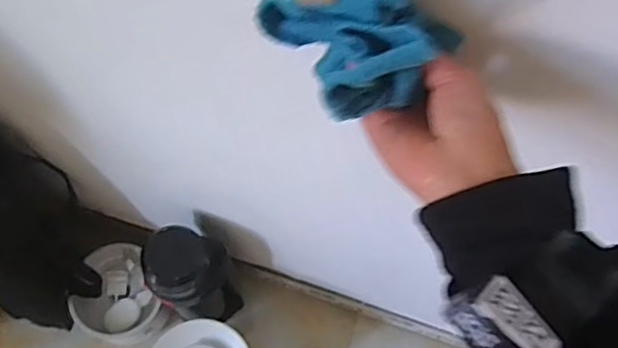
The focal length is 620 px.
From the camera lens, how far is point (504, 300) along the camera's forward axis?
0.869 feet

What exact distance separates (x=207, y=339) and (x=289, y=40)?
0.768 metres

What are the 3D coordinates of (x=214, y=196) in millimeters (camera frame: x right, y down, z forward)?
(-151, 35, 980)

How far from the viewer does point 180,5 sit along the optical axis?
81.1cm

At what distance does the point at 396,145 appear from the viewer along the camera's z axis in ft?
1.140

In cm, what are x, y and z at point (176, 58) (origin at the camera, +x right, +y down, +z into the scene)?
(-18.1, -15.8, 84.3)

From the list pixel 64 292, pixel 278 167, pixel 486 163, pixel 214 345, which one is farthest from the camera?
pixel 64 292

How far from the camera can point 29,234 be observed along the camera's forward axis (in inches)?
38.28

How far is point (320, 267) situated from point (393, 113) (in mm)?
702

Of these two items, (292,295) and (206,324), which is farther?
(292,295)

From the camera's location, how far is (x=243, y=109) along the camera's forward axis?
0.899 meters

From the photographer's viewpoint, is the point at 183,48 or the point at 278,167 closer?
the point at 183,48

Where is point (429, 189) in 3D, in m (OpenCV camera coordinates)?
(0.064, 0.008, 0.329)

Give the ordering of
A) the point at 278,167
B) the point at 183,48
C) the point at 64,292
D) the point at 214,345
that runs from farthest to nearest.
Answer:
1. the point at 64,292
2. the point at 214,345
3. the point at 278,167
4. the point at 183,48

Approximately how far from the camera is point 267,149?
921 millimetres

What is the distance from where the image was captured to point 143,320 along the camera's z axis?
1223 millimetres

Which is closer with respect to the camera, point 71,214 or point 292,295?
point 71,214

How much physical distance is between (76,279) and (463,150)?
998mm

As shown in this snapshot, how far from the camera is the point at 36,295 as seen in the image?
3.667ft

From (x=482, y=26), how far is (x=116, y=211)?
0.886 metres

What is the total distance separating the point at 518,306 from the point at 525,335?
0.042 ft

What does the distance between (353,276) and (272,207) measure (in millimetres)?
183

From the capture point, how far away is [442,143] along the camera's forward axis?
0.328m
